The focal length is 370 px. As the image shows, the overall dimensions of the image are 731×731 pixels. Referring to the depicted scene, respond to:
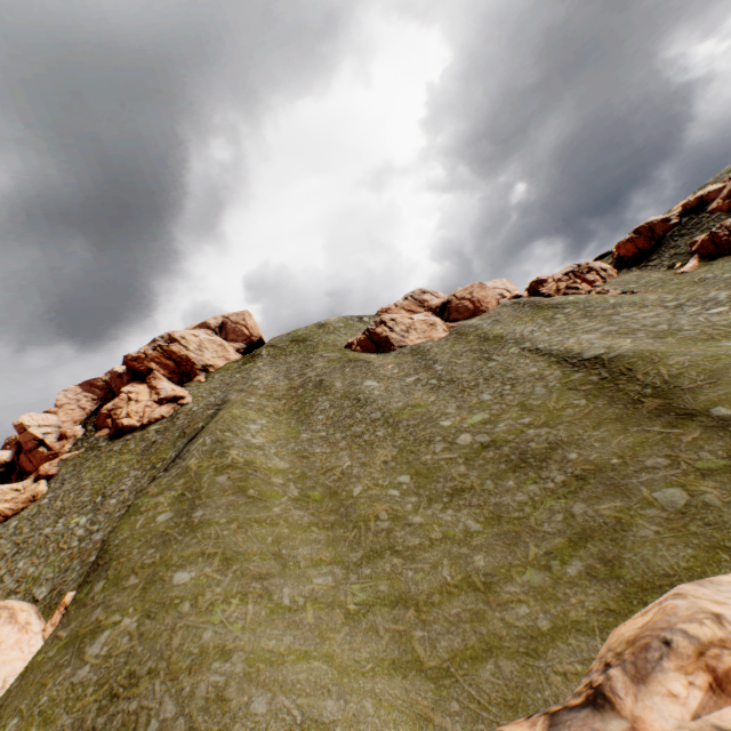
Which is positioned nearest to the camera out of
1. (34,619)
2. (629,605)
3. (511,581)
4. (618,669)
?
(618,669)

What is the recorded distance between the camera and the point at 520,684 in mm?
12352

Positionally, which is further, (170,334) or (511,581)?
(170,334)

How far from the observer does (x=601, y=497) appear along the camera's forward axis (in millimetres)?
18188

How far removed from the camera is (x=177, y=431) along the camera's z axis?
51.5 metres

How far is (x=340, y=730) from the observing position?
11492mm

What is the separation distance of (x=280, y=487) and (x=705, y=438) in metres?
25.9

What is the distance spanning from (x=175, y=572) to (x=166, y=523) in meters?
6.11

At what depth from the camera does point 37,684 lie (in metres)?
16.1

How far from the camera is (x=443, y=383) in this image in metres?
38.9

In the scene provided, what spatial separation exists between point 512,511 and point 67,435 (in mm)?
68940

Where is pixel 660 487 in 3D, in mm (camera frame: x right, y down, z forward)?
(13796, 5684, 17078)

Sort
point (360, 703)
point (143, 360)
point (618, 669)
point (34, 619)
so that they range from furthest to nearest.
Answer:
point (143, 360)
point (34, 619)
point (360, 703)
point (618, 669)

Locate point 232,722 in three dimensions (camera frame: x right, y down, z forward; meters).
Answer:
(-4.33, 11.60, 11.88)

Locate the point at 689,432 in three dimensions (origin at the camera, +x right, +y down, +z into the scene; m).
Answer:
(16.81, 3.47, 18.97)

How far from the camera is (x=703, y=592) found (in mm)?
11516

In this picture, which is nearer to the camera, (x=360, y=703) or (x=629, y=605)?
(x=360, y=703)

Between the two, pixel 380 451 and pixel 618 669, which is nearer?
pixel 618 669

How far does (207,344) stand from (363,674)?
68.0 metres

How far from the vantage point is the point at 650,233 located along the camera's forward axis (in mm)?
54656

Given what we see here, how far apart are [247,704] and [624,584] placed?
14465mm

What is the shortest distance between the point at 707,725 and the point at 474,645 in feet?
23.4

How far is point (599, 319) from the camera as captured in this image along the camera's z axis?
37.6m
